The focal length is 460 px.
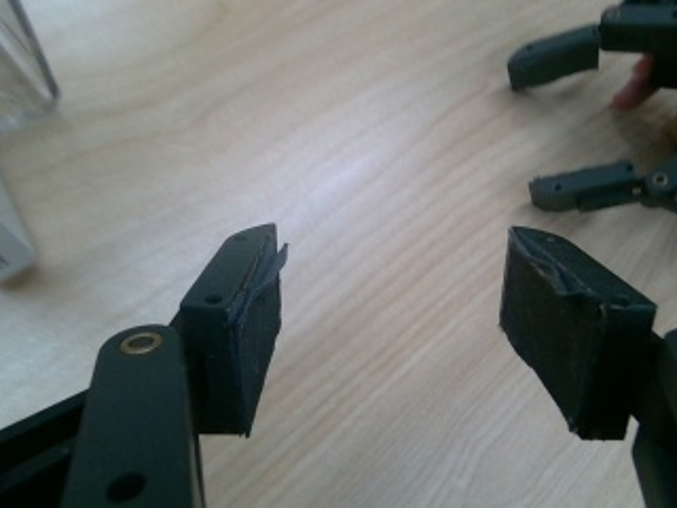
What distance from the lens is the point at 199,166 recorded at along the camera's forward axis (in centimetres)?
17.9

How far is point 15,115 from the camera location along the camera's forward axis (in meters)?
0.167

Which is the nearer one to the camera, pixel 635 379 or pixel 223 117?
pixel 635 379

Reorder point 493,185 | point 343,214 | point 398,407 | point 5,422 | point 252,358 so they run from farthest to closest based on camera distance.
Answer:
point 493,185, point 343,214, point 398,407, point 5,422, point 252,358

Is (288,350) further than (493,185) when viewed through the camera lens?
No

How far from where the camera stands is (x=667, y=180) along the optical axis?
0.178 m

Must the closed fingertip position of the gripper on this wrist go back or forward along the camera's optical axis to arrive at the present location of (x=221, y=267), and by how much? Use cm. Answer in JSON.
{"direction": "back", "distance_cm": 2.5}

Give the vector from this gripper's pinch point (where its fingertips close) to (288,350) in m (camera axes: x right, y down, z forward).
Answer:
(-0.030, 0.033, 0.054)

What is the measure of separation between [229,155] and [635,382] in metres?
0.157

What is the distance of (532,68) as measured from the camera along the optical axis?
0.222 meters

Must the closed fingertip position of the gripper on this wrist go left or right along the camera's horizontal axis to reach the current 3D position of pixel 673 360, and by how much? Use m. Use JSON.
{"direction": "right", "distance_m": 0.036}

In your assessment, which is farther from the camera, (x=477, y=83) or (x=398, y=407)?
(x=477, y=83)

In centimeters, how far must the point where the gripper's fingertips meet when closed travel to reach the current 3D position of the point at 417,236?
8.6

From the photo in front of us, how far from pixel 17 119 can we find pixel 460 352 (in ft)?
0.614

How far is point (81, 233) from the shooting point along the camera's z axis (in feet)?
0.526

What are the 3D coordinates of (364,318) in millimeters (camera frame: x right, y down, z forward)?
(10, 25, 176)

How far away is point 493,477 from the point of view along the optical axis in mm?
168

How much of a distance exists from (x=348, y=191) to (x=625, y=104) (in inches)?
6.77

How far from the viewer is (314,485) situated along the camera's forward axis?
153 millimetres

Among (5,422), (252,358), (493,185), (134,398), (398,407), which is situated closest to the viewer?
(134,398)

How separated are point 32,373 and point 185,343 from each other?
10.2 cm

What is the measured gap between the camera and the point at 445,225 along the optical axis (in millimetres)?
199

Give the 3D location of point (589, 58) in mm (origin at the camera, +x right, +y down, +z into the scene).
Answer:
(121, -95, 218)

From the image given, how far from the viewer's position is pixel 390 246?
0.189m

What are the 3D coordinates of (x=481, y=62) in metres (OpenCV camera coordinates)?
(0.074, -0.100, 0.237)
